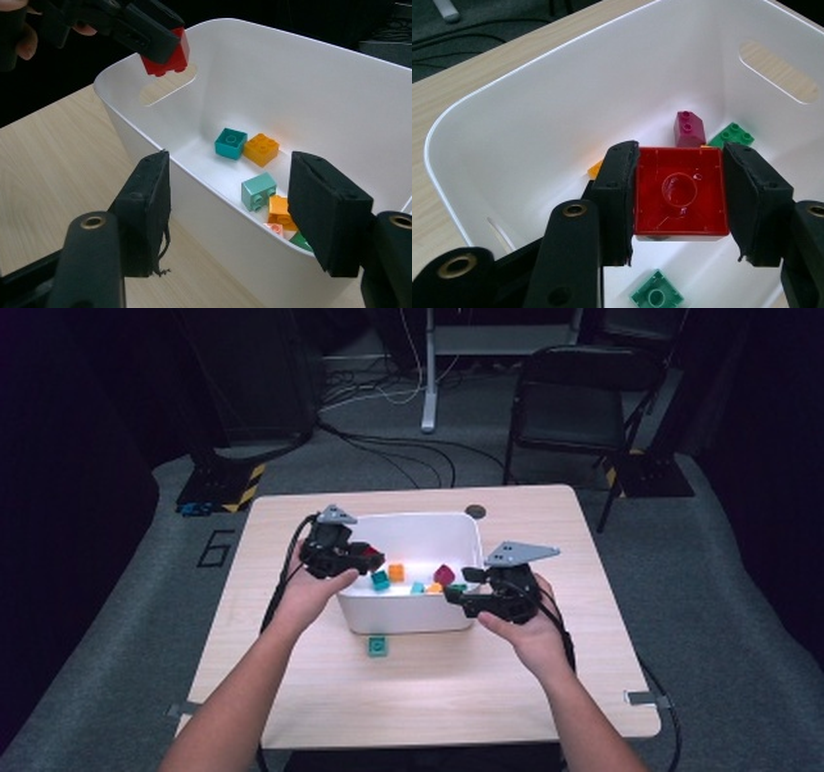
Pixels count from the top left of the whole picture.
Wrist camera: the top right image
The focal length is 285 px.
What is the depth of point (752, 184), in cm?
7.5
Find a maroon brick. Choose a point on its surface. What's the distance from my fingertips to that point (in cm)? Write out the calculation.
Where the fingertips would meet: pixel (679, 170), depth ≈ 11.4 cm
Maroon brick: pixel (689, 128), depth ≈ 30.1 cm
Forward = object depth − fingertip depth = 30.1 − 11.4 = 18.7 cm
Right of the fingertips ≈ 2.7 cm
Down from the fingertips ≈ -3.2 cm
Straight-line distance = √(forward² + right² + down²) = √(18.7² + 2.7² + (-3.2)²) = 19.2 cm
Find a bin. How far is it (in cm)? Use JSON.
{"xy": [575, 93], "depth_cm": 22.1}
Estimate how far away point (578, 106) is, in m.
0.23
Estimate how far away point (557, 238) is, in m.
0.06
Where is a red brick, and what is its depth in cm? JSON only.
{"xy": [679, 198], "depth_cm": 9.3}
